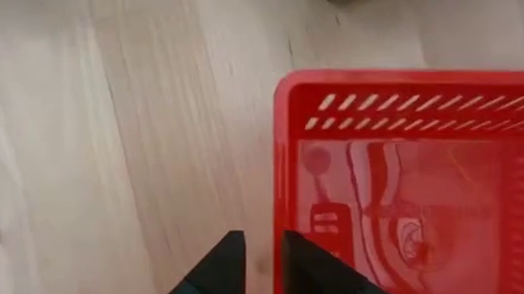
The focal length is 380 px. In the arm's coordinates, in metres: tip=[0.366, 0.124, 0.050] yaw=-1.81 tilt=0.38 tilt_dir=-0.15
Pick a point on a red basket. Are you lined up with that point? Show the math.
Red basket: at (438, 164)
Going straight down, the gripper lands at: (258, 233)
Gap right in the image ≈ 0.079 m
Gap up in the image ≈ 0.031 m
Image right, in the arm's axes = (cos(yaw), sin(yaw)) = (cos(-1.81), sin(-1.81)) = (-0.237, -0.972)
Image up, in the arm's axes = (-sin(yaw), cos(yaw)) = (0.972, -0.237)
Move = gap right * image right + gap up * image up = 0.079 * (-0.237, -0.972) + 0.031 * (0.972, -0.237) = (0.011, -0.084) m
New position = tip + move = (0.366, 0.124) + (0.011, -0.084) = (0.377, 0.040) m
Distance to move = sqrt(0.011^2 + (-0.084)^2) = 0.085 m
Lined up (within 0.02 m)? 0.085 >= 0.02, so no
